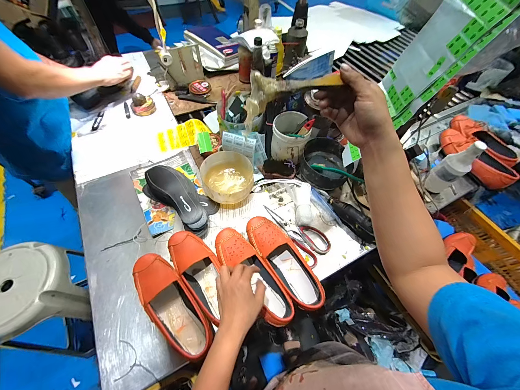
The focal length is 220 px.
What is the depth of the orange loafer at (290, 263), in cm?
52.8
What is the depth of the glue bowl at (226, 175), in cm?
64.3
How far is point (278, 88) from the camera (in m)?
0.28
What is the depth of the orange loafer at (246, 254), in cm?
50.6
